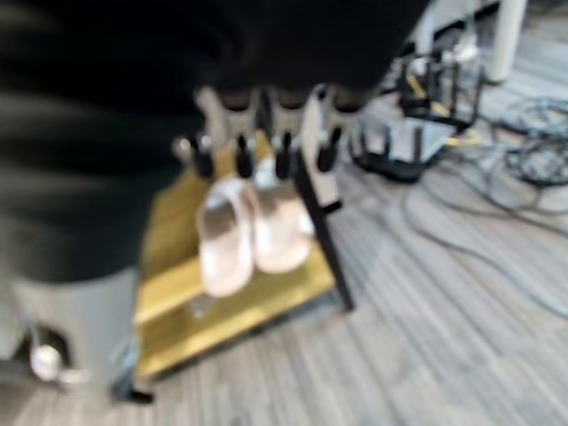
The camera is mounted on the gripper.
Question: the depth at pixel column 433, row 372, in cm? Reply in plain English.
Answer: I'd estimate 53.5 centimetres.

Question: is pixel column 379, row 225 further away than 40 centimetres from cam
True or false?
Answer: true

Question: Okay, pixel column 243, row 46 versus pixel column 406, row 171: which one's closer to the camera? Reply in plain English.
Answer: Looks like pixel column 243, row 46.

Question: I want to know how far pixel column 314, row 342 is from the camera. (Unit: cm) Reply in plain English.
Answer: 64.3 centimetres.

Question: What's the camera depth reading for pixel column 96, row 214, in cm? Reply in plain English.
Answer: Pixel column 96, row 214 sits about 9.6 centimetres away.

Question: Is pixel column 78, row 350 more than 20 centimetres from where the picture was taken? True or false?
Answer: false

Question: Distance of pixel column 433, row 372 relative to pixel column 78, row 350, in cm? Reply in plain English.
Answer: 61.5 centimetres or so.

